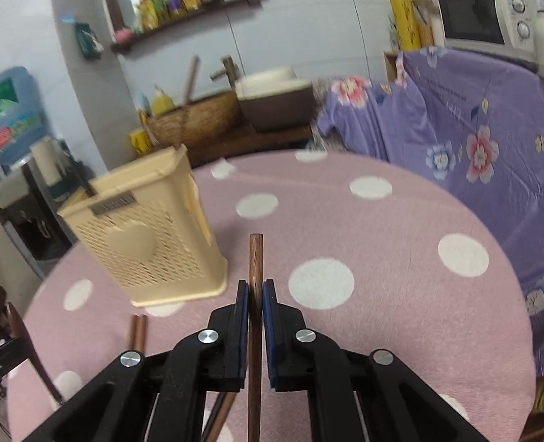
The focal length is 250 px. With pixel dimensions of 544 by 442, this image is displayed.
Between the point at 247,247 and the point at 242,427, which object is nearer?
the point at 242,427

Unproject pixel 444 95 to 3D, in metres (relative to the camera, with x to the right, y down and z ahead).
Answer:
(0.578, -0.410, 0.610)

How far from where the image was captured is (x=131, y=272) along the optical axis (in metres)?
0.24

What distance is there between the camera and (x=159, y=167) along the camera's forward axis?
0.807ft

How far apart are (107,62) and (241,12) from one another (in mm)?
670

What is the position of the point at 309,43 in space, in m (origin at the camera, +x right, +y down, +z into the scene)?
(0.184, -0.812, 0.937)

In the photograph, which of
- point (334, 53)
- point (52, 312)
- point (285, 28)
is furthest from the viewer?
point (334, 53)

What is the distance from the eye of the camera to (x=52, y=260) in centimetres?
76.2

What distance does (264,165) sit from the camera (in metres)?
0.53

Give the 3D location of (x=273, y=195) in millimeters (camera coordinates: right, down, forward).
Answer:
(2, -44, 425)

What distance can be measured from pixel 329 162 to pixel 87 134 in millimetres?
909

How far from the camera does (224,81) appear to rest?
3.396 ft

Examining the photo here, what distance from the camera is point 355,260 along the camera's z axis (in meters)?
0.27

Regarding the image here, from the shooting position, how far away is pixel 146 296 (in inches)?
10.61

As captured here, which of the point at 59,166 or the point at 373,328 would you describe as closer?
the point at 373,328

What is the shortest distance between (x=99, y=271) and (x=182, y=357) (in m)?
0.40

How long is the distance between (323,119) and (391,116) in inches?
8.59

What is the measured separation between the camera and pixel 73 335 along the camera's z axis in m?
0.24

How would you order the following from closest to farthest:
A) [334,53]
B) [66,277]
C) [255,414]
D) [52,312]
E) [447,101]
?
[255,414], [52,312], [66,277], [447,101], [334,53]

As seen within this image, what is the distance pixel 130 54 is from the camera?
0.90m

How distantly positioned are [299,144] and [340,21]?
2.362ft

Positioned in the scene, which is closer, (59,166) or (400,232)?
(400,232)
